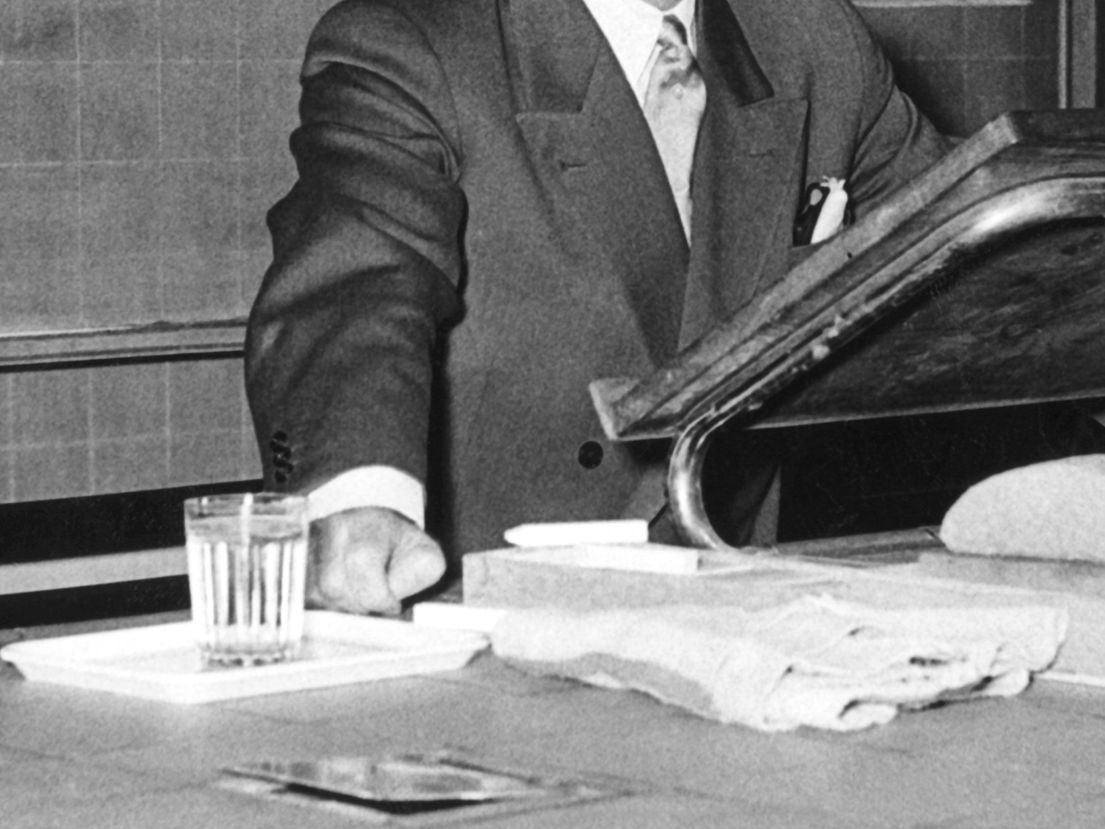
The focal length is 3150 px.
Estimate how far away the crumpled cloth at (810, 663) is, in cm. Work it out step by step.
Opposite edges: (495, 656), (1064, 634)
Physical span ≈ 30.5 cm
Apparent span = √((1064 - 495)² + (656 - 634)²) = 569 px
Depth = focal length × physical span / apparent span = 3150 × 30.5 / 569 = 168.8 cm
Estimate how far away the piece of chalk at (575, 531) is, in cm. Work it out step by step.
Opposite edges: (503, 536), (648, 531)
Physical span ≈ 9.5 cm
Apparent span = √((648 - 503)² + (536 - 531)²) = 145 px
Depth = focal length × physical span / apparent span = 3150 × 9.5 / 145 = 206.4 cm
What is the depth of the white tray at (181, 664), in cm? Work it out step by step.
Opposite edges: (22, 673), (487, 643)
Physical span ≈ 26.8 cm
Apparent span = √((487 - 22)² + (673 - 643)²) = 466 px
Depth = focal length × physical span / apparent span = 3150 × 26.8 / 466 = 181.2 cm
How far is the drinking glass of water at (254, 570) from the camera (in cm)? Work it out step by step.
Opposite edges: (246, 493), (246, 665)
Physical span ≈ 9.8 cm
Apparent span = 665 - 493 = 172 px
Depth = focal length × physical span / apparent span = 3150 × 9.8 / 172 = 179.5 cm
